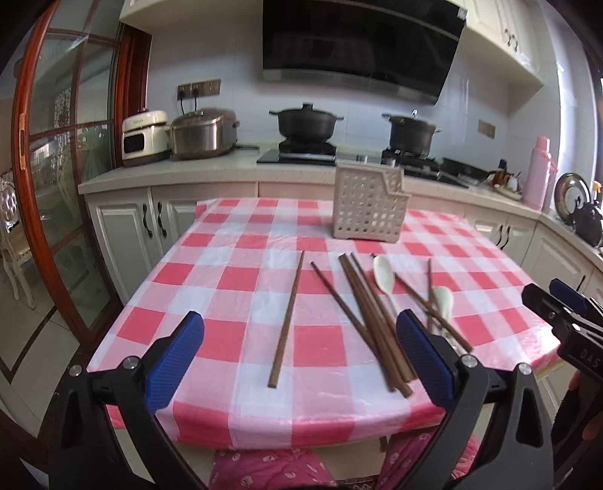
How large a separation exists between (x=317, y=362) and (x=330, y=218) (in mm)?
393

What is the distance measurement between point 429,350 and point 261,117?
1.248 metres

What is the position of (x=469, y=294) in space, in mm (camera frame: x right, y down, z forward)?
(287, 80, 315)

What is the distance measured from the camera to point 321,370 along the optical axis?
0.211 metres

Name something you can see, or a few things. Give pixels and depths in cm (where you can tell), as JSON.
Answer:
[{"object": "red-and-white checked table", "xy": [241, 279], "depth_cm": 33.6}, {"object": "single chopstick", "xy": [287, 320], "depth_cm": 27.1}, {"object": "rice cooker", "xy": [203, 132], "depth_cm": 75.2}, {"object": "kitchen counter", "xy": [225, 165], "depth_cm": 67.2}, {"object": "glass door", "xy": [56, 188]}, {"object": "beige perforated utensil holder", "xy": [367, 205], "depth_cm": 42.9}]

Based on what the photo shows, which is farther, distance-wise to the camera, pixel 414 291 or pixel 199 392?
pixel 414 291

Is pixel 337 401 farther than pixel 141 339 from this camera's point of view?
No

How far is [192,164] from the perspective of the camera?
71.0 cm

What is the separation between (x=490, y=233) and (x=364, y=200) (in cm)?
77.3

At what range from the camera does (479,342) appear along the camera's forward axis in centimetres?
22.7

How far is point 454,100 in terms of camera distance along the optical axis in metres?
0.964

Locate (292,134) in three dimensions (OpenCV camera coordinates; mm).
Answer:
(-32, -428, 804)

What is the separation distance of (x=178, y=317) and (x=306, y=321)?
0.163 metres

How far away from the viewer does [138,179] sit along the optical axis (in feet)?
2.026

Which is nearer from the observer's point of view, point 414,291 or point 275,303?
point 275,303

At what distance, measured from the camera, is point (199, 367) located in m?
0.201

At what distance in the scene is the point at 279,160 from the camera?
0.732m

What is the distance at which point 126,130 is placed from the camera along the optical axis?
70.2 cm
